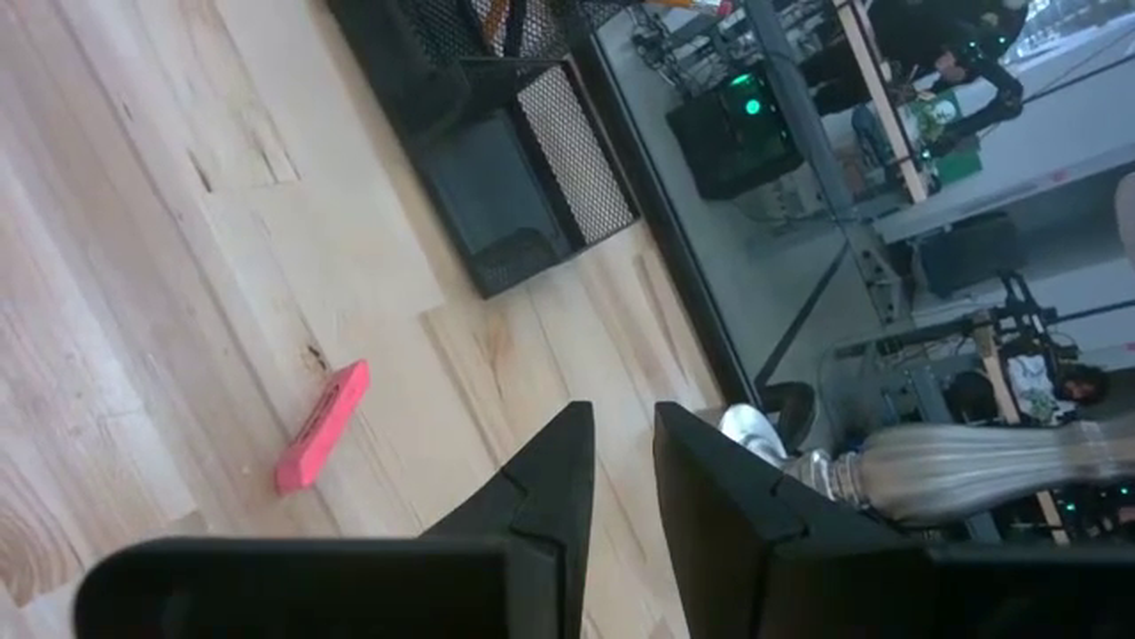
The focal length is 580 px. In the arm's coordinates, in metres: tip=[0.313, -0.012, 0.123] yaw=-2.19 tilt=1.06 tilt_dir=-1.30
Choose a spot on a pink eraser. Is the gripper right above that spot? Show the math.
Pink eraser: at (302, 462)
Going straight down, the gripper lands at: (315, 475)
Offset right in the picture ≈ -0.005 m
Offset up in the picture ≈ 0.004 m
Picture right, in the arm's axes = (cos(yaw), sin(yaw)) = (cos(-2.19), sin(-2.19)) = (-0.580, -0.814)
Picture up, in the arm's axes = (-sin(yaw), cos(yaw)) = (0.814, -0.580)
Move = offset right × picture right + offset up × picture up = -0.005 × (-0.580, -0.814) + 0.004 × (0.814, -0.580) = (0.006, 0.002) m
Target = tip + move = (0.313, -0.012) + (0.006, 0.002) = (0.319, -0.010) m
Length of the move = √(0.006² + 0.002²) = 0.006 m
Lined up (within 0.02 m)? 0.006 < 0.02, so yes
